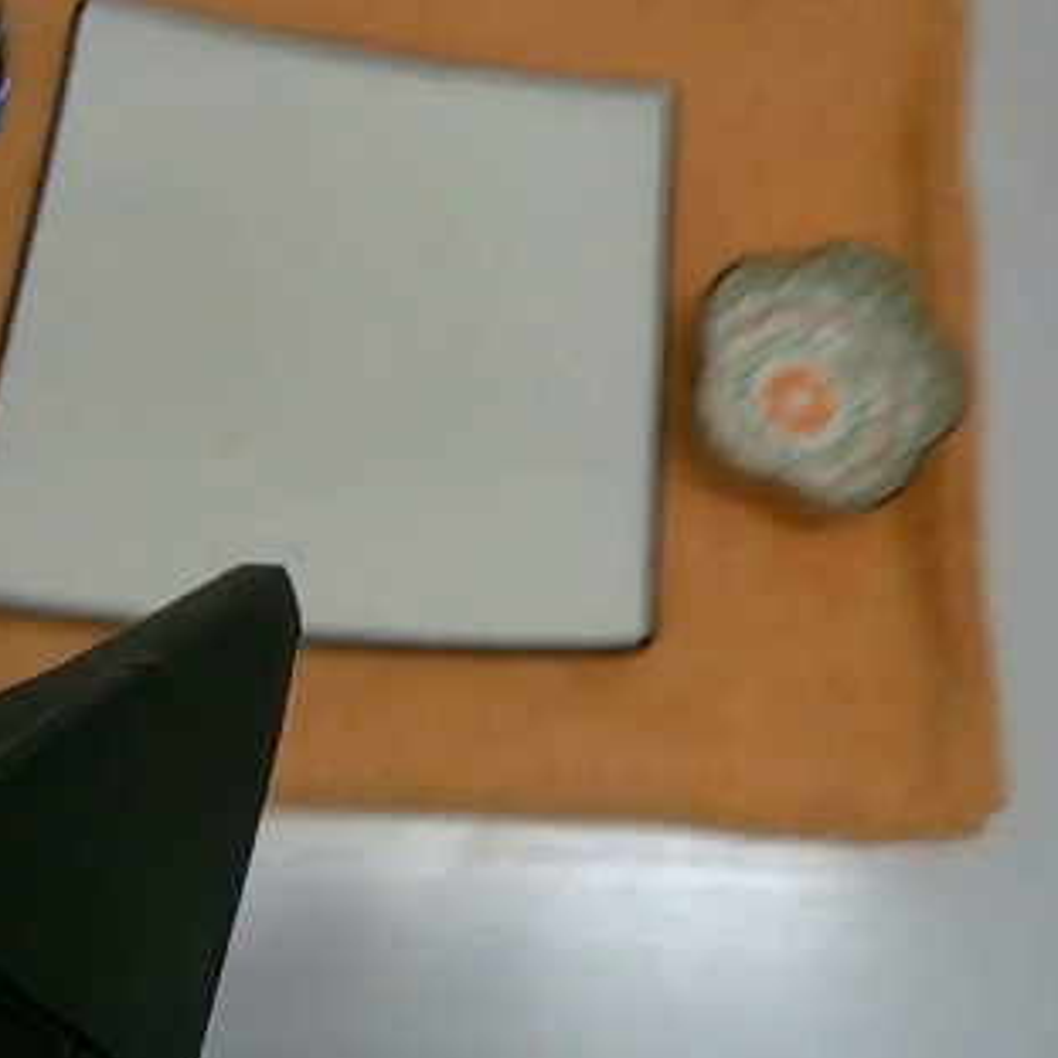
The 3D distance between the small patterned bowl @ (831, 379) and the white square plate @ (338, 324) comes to 18 centimetres.
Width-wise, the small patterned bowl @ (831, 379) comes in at 10 centimetres.
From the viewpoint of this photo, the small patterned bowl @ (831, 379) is 50 centimetres away.
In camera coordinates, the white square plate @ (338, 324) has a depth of 46 centimetres.
